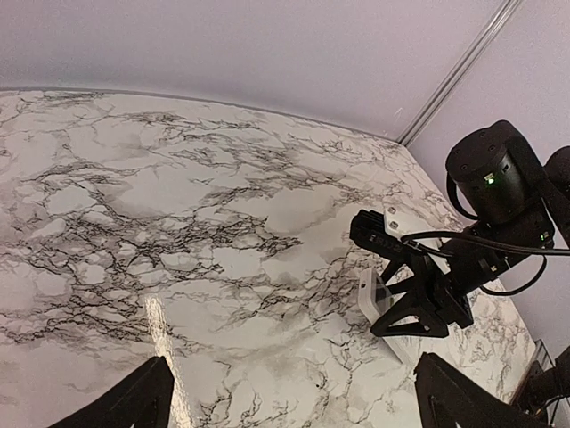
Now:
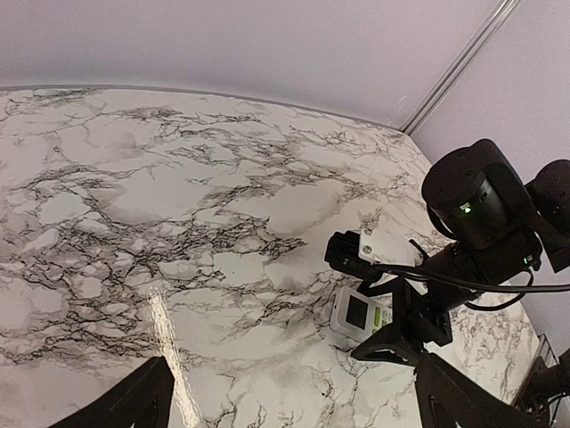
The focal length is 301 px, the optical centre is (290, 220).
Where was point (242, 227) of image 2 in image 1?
[241, 225]
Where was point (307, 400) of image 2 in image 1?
[302, 391]
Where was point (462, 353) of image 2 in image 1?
[457, 354]
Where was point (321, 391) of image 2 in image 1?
[315, 383]
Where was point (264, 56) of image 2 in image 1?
[265, 67]
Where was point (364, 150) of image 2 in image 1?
[361, 158]
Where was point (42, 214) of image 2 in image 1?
[50, 205]
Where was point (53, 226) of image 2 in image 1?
[61, 216]
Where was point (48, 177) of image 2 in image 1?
[57, 172]
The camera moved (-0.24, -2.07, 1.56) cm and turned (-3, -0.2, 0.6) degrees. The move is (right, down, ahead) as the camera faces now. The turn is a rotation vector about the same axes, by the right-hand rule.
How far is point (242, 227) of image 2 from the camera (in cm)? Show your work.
Same point in image 1: (241, 225)
Lens distortion: small
Without the rotation = (241, 225) rotated by (3, 0.2, -0.6) degrees = (242, 210)
Disparity in y = 210 - 227 = -17 px
Pixels from centre = 210 - 220 = -10 px
Depth = (focal length * move down - pixels from centre * move ahead) / disparity = (301 * (-2.07) - (-10) * 1.56) / (-17) = (-623.07 - (-15.6)) / (-17) = -607.47 / (-17) = 35.7 cm
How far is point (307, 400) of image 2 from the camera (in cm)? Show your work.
Same point in image 1: (302, 391)
Lens distortion: too large to triangulate
Estimated depth: about 25.5 cm
